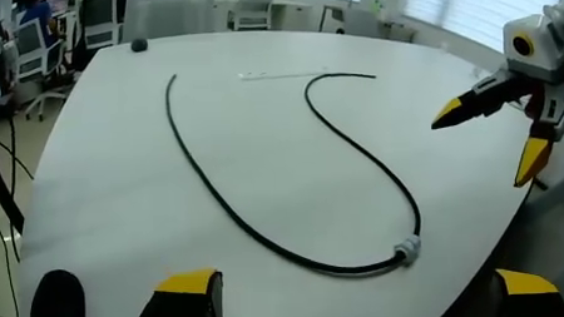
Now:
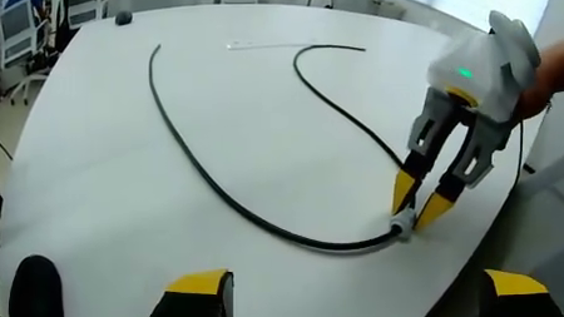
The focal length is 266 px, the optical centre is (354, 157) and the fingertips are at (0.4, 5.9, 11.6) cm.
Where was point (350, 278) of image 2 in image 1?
[355, 299]
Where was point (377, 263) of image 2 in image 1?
[382, 286]
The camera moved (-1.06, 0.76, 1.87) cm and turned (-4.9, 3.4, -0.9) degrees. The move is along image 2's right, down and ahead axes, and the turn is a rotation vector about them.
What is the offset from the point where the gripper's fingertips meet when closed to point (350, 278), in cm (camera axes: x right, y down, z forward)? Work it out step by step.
Same point in image 1: (355, 299)
Lens distortion: noticeable, but triangulation still works here
Without the rotation = (355, 299) rotated by (4.9, -3.4, 0.9) degrees = (337, 271)
Parallax in x = 337 − 350 = -13 px
Pixels from centre = 337 − 354 = -17 px
Depth = (focal length × move right − pixels from centre × move ahead) / parallax = (266 × (-1.06) − (-17) × 1.87) / (-13) = (-281.96 − (-31.79)) / (-13) = -250.17 / (-13) = 19.2 cm
Right of the camera ≈ -0.3 cm
Down from the camera ≈ 9.4 cm
From the fingertips = (right, down, depth) − fingertips = (-0.3, 9.4, 19.2) − (0.4, 5.9, 11.6) = (-0.7, 3.5, 7.6) cm
Between the fingers? no
